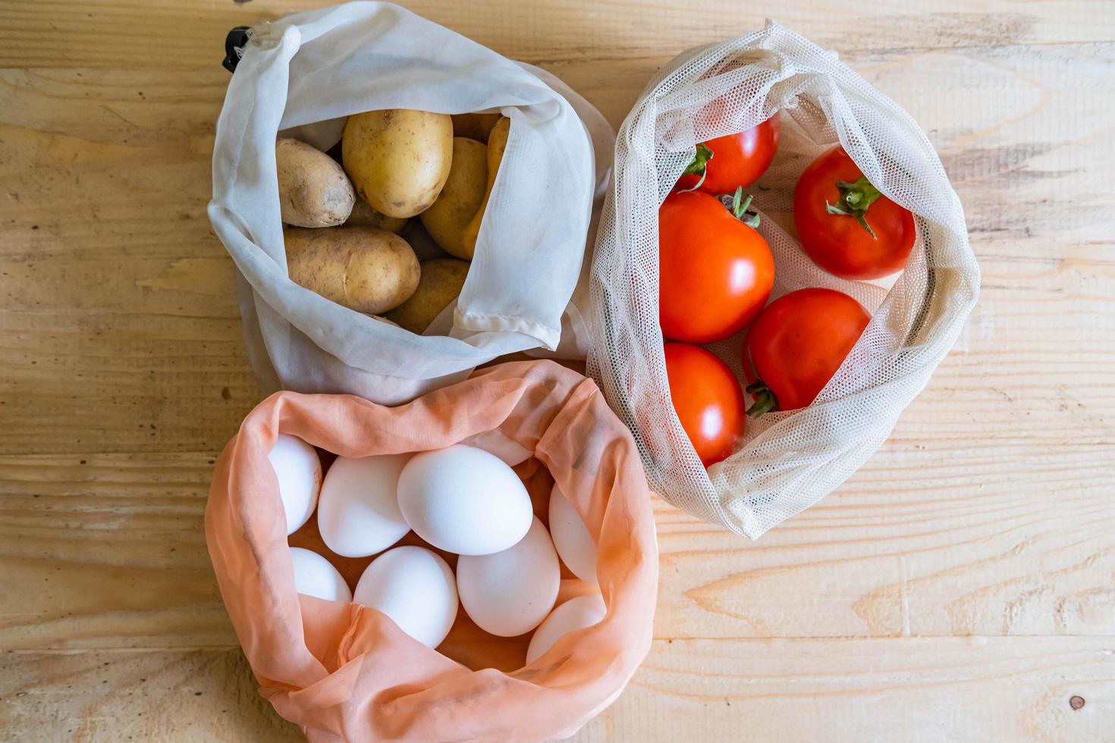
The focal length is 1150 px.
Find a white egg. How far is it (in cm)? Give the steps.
Position in the image: (464, 500)
Edges: (399, 478), (529, 524)
Apparent size = √((529 − 399)² + (524 − 478)²) = 138 px
Actual size ≈ 5.9 cm
Distance from the camera = focal length × actual size / apparent size = 1150 × 5.9 / 138 = 49.2 cm
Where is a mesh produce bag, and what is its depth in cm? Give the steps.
Position in the image: (892, 331)
Edges: (763, 531), (780, 28)
Apparent size = √((780 − 763)² + (531 − 28)²) = 503 px
Actual size ≈ 22.2 cm
Distance from the camera = focal length × actual size / apparent size = 1150 × 22.2 / 503 = 50.8 cm
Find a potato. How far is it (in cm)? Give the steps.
Position in the image: (493, 170)
Edges: (467, 254), (505, 117)
Apparent size = √((505 − 467)² + (254 − 117)²) = 142 px
Actual size ≈ 6.4 cm
Distance from the camera = focal length × actual size / apparent size = 1150 × 6.4 / 142 = 51.8 cm
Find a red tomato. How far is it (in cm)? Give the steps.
Position in the image: (708, 270)
Edges: (697, 192), (718, 339)
Apparent size = √((718 − 697)² + (339 − 192)²) = 148 px
Actual size ≈ 6.7 cm
Distance from the camera = focal length × actual size / apparent size = 1150 × 6.7 / 148 = 52.1 cm
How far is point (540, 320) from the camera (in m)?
0.495
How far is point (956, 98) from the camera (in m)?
0.572
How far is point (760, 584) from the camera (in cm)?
55.9
